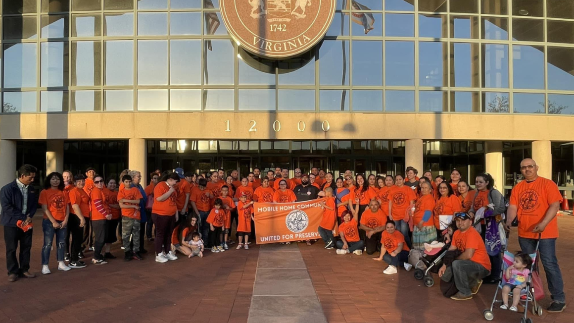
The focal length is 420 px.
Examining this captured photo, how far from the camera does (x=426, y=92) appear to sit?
603 inches

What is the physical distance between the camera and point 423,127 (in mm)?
15117

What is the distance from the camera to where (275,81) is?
14953 millimetres

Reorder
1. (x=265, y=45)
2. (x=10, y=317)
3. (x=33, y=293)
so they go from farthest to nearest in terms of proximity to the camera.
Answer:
1. (x=265, y=45)
2. (x=33, y=293)
3. (x=10, y=317)

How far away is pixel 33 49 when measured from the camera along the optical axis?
15531 millimetres

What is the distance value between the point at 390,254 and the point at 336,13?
10349mm

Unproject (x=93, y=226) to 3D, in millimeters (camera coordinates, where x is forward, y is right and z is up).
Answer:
(8133, -3736, -1245)

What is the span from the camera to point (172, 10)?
49.6 ft

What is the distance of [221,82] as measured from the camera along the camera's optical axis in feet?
49.1

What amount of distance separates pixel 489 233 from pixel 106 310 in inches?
222

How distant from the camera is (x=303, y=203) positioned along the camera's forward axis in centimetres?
1005

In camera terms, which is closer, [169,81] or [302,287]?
[302,287]

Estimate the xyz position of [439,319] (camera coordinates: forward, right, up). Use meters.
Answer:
(5.01, 1.81, -1.87)

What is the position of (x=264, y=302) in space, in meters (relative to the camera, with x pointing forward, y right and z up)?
(5.55, -0.30, -1.86)

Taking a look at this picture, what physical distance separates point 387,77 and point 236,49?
5.49 m

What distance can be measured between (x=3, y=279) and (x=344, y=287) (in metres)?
5.52

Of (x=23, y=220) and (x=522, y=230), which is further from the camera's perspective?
(x=23, y=220)

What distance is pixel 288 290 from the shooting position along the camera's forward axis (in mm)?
6121

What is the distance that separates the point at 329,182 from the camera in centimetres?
1112

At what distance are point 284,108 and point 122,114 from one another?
18.7 ft

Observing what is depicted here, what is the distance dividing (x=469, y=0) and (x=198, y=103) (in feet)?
35.2

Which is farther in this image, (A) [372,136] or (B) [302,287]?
(A) [372,136]

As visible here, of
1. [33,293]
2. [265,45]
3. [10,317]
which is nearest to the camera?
[10,317]
